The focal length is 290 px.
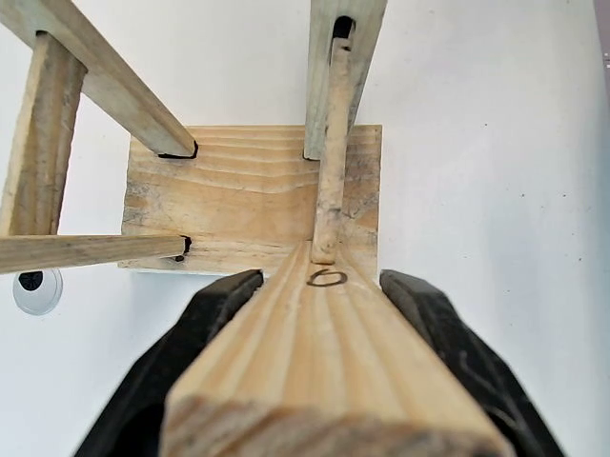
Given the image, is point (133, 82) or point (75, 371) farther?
point (75, 371)

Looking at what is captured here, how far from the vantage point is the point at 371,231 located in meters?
0.209

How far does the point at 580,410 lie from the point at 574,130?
241 mm

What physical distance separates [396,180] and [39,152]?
0.779 feet

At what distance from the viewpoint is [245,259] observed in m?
0.207

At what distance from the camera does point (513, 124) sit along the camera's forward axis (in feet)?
0.854

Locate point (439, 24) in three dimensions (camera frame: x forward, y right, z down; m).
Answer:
(0.273, 0.119, -0.214)

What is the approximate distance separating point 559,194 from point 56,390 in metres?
0.492

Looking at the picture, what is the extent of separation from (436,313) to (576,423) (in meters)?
0.283

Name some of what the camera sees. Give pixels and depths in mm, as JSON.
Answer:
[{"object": "small white disc", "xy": [37, 290], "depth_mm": 280}]

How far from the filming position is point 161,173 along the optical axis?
218 millimetres

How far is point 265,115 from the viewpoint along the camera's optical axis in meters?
0.269

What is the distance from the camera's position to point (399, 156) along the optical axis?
26.3 centimetres

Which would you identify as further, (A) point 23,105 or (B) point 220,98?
(B) point 220,98

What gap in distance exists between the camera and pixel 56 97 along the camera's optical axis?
0.118 meters

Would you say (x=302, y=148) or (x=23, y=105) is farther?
(x=302, y=148)

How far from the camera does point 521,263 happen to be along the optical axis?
0.248 m

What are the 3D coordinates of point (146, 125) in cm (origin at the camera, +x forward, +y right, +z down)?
(17.9, -10.4, -7.8)
